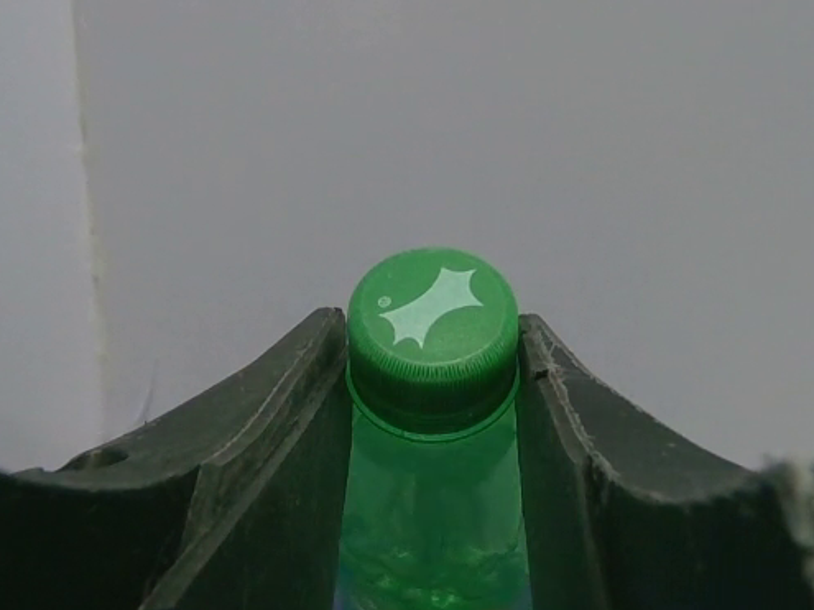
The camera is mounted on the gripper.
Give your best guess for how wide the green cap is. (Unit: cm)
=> 2.8 centimetres
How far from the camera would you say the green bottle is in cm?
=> 14.0 centimetres
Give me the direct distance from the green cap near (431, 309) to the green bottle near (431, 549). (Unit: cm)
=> 5.2 centimetres
